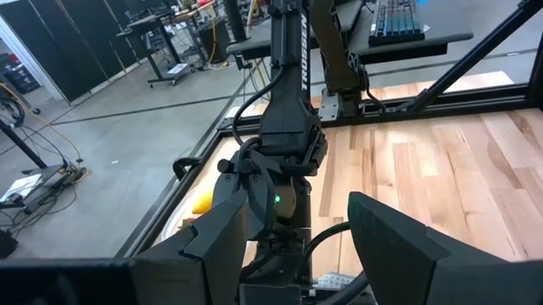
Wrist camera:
point (x=371, y=235) camera range: 8.4cm
camera range to point (x=165, y=52): 463.2cm
point (x=468, y=226) compared to point (x=394, y=205), nearer: point (x=468, y=226)
